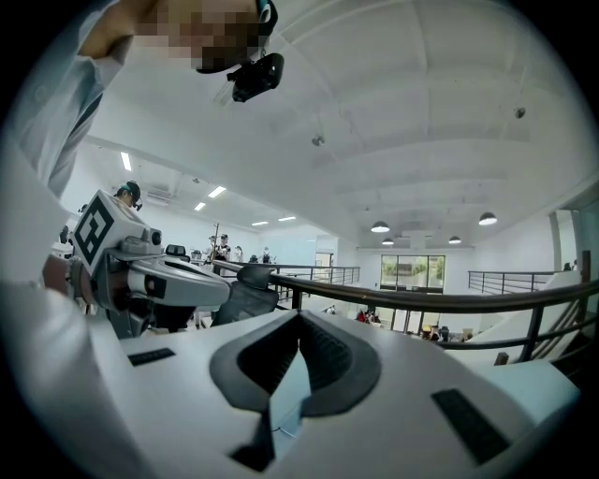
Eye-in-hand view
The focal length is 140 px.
more remote of pixel (379, 269) and pixel (357, 297): pixel (379, 269)
pixel (315, 189) depth estimate: 3.70 m
far object pixel (336, 195) vs pixel (231, 173): pixel (336, 195)
pixel (233, 285) vs pixel (419, 209) farther: pixel (419, 209)
estimated 3D distance, pixel (315, 189) to pixel (379, 269): 5.28 m
pixel (419, 209) to pixel (231, 173) dist: 5.88 m
